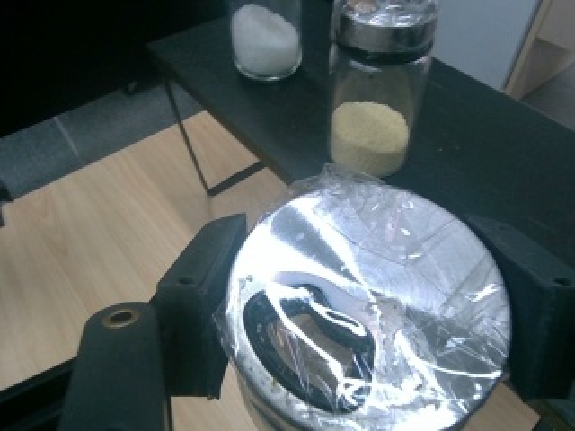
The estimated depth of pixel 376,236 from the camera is 85 mm.
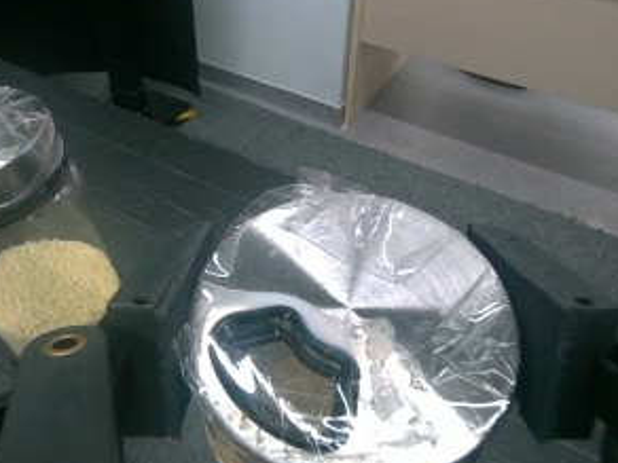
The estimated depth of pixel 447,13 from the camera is 1348 mm.
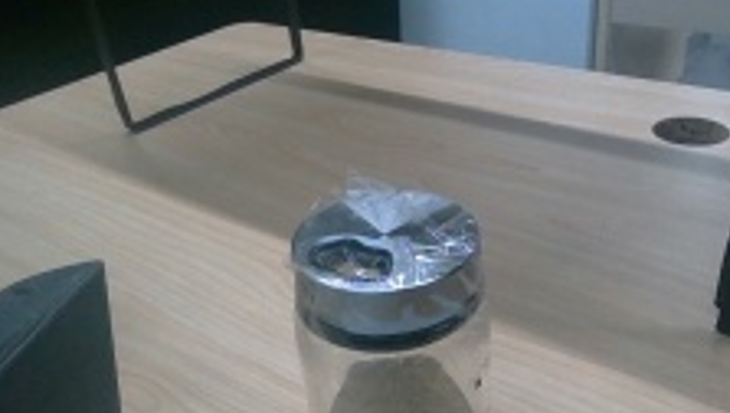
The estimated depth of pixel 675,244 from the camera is 431 mm.
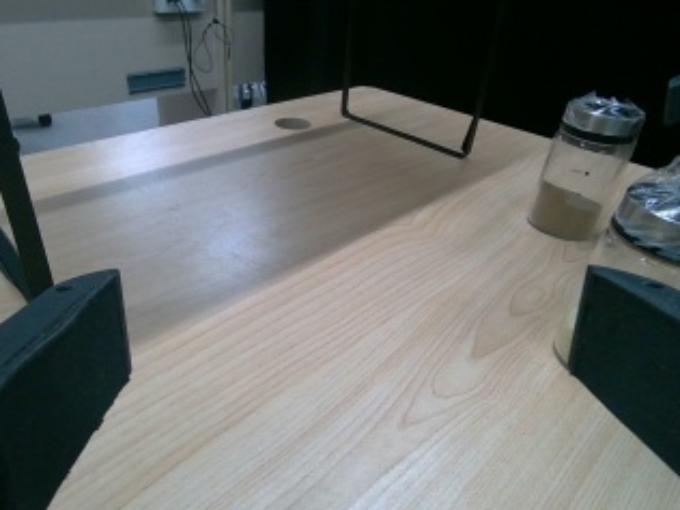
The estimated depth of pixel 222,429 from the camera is 246 mm.
